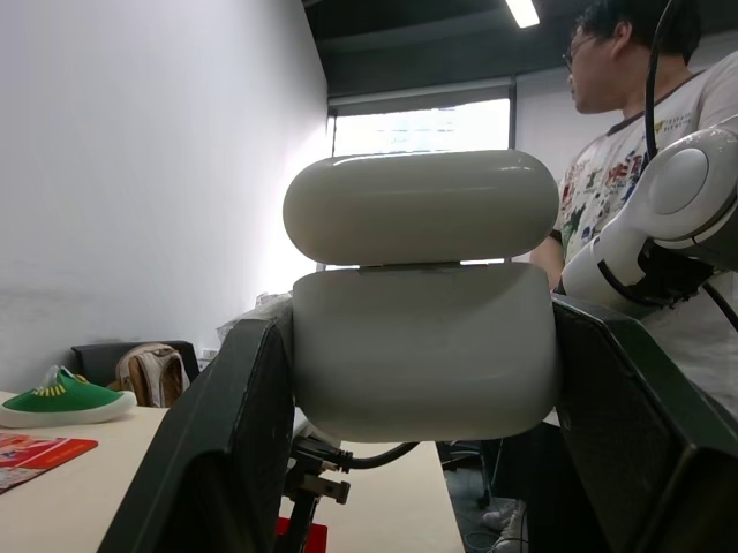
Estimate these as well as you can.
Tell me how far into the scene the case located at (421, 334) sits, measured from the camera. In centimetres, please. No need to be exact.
9 cm
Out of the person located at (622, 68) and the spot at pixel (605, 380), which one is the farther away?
The person located at (622, 68)
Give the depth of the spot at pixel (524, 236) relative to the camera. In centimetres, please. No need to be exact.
8 cm
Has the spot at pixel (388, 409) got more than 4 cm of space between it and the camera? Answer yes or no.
Yes
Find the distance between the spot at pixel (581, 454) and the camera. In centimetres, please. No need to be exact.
8 cm
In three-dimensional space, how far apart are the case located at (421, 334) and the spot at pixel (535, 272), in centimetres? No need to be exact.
3 cm
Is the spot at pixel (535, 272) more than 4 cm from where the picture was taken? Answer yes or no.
Yes
